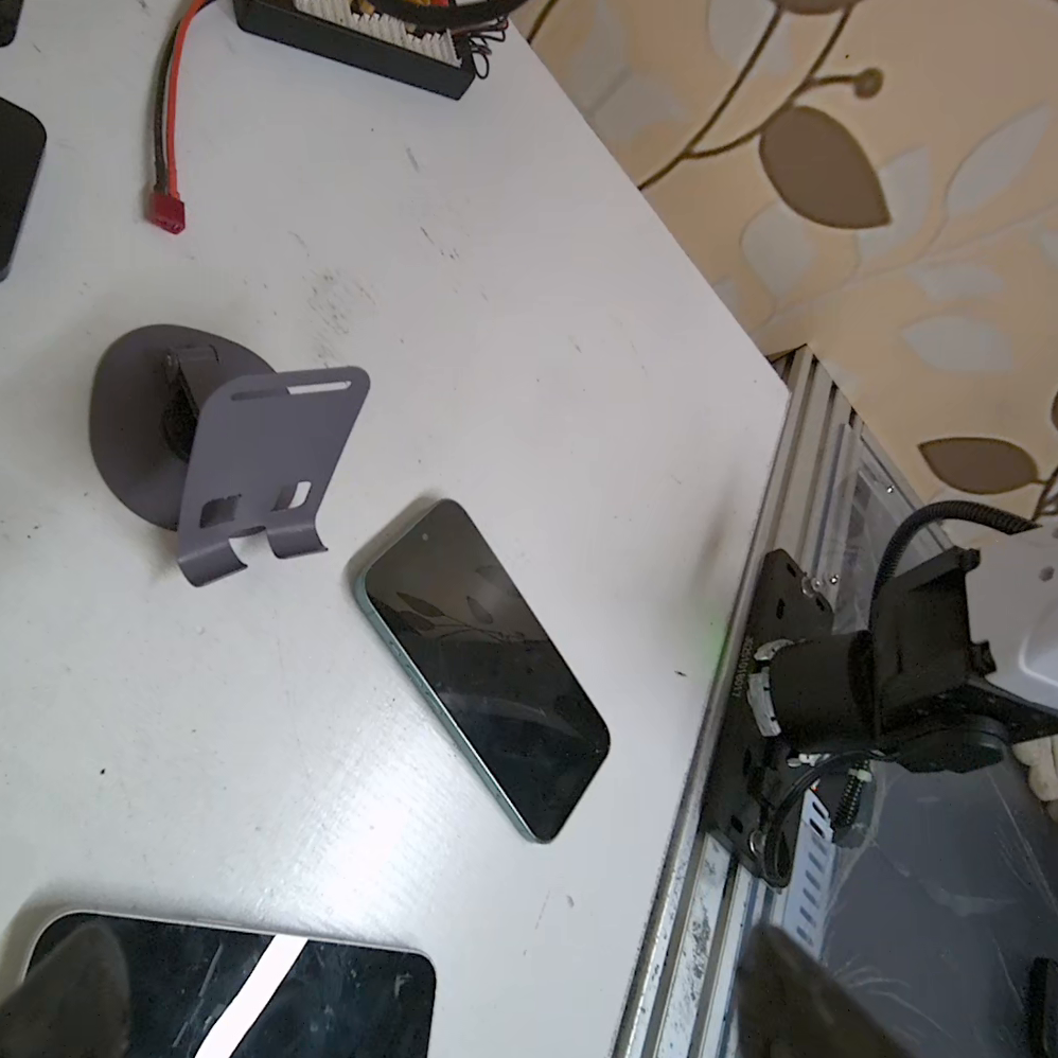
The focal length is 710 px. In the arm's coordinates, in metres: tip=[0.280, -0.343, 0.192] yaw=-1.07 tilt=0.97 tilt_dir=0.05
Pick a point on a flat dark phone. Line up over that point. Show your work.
Flat dark phone: pixel (289, 1053)
Where the gripper would land: (139, 911)
Offset right in the image ~ 0.053 m
Offset up in the image ~ -0.043 m
Image right, in the arm's axes = (cos(yaw), sin(yaw)) = (cos(-1.07), sin(-1.07)) = (0.480, -0.877)
Image up, in the arm's axes = (-sin(yaw), cos(yaw)) = (0.877, 0.480)
Move = offset right * image right + offset up * image up = 0.053 * (0.480, -0.877) + (-0.043) * (0.877, 0.480) = (-0.012, -0.067) m
New position = tip + move = (0.280, -0.343) + (-0.012, -0.067) = (0.268, -0.410) m
Distance to move = sqrt((-0.012)**2 + (-0.067)**2) = 0.068 m
Already lined up (within 0.02 m)? 0.068 >= 0.02, so no
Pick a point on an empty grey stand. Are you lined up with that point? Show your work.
Empty grey stand: pixel (233, 445)
Where the gripper would land: (139, 911)
Offset right in the image ~ -0.003 m
Offset up in the image ~ 0.127 m
Image right, in the arm's axes = (cos(yaw), sin(yaw)) = (cos(-1.07), sin(-1.07)) = (0.480, -0.877)
Image up, in the arm's axes = (-sin(yaw), cos(yaw)) = (0.877, 0.480)
Move = offset right * image right + offset up * image up = -0.003 * (0.480, -0.877) + 0.127 * (0.877, 0.480) = (0.110, 0.064) m
New position = tip + move = (0.280, -0.343) + (0.110, 0.064) = (0.390, -0.279) m
Distance to move = sqrt(0.110**2 + 0.064**2) = 0.127 m
Lined up (within 0.02 m)? 0.127 >= 0.02, so no
